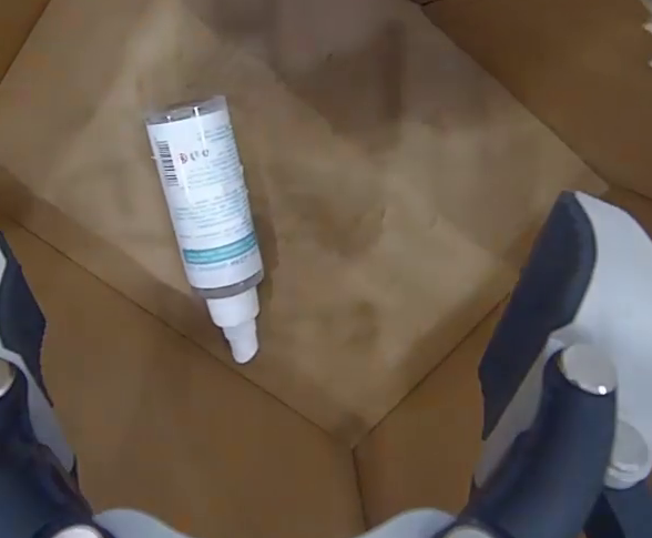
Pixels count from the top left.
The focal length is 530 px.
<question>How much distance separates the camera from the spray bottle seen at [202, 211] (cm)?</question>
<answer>25 centimeters.</answer>
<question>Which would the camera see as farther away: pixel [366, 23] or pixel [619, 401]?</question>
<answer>Pixel [366, 23].</answer>
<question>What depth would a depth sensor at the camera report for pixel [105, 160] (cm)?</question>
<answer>27 centimeters.</answer>
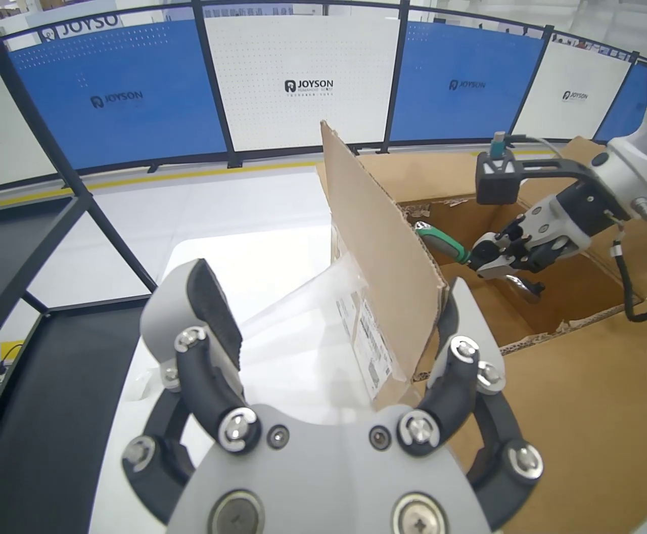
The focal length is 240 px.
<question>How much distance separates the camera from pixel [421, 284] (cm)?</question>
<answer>12 centimeters.</answer>
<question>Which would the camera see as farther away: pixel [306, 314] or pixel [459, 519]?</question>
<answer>Pixel [306, 314].</answer>
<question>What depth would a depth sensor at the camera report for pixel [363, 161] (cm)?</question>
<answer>39 centimeters.</answer>
